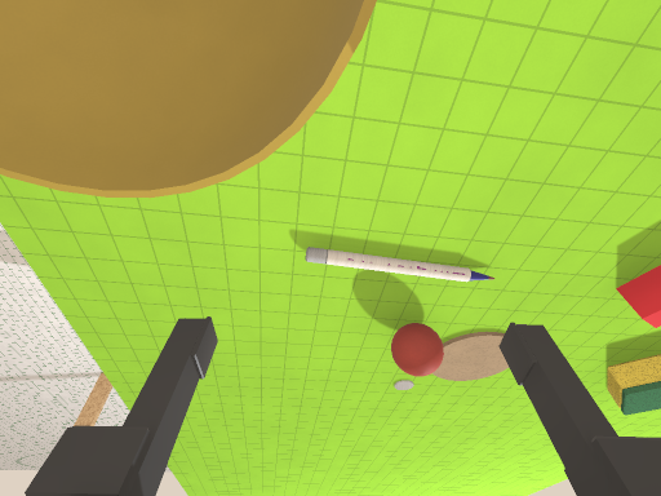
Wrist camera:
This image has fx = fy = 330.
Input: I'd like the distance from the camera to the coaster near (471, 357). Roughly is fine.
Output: 13 inches
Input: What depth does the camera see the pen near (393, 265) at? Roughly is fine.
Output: 9 inches
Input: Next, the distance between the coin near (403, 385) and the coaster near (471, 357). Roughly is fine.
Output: 3 inches
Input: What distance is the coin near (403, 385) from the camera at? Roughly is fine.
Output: 14 inches
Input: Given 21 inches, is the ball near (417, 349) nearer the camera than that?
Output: yep
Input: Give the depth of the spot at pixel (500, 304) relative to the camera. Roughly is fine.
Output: 11 inches
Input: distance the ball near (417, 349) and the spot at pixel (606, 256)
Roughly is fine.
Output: 6 inches
